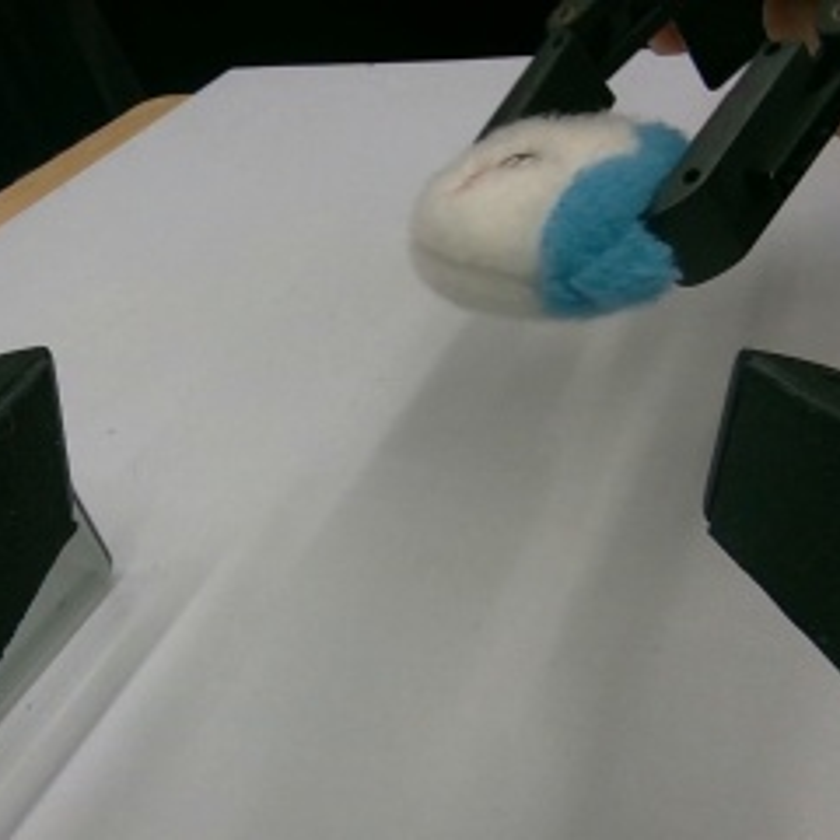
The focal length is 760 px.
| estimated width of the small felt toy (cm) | 4.2 |
